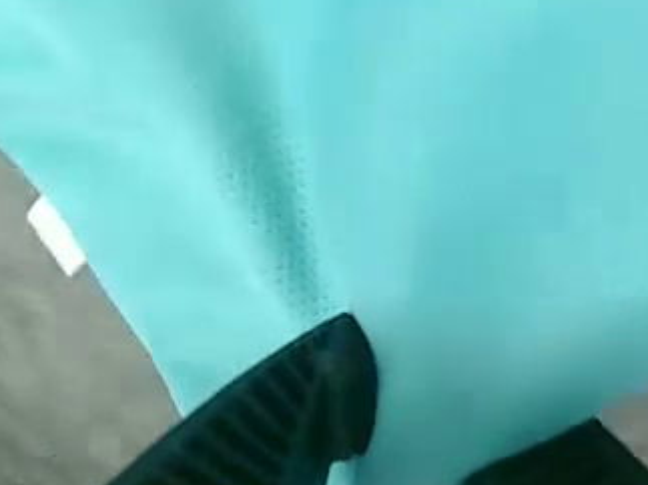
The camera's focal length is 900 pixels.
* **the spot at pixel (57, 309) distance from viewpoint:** 21.1cm.
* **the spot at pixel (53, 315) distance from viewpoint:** 21.3cm.
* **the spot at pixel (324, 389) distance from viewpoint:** 11.8cm.
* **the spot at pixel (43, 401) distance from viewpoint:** 23.0cm.
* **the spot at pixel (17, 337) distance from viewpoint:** 22.0cm.
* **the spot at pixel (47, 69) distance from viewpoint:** 16.2cm.
